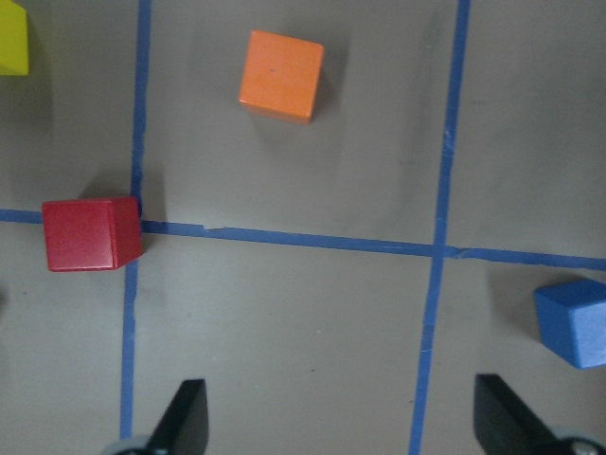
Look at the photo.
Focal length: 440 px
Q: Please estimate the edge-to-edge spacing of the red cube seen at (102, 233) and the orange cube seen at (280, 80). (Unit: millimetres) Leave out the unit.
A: 105
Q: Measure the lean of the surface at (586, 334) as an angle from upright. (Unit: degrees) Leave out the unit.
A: 71
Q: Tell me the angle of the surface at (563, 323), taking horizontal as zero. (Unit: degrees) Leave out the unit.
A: 77
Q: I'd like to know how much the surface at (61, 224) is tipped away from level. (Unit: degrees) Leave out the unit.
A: 2
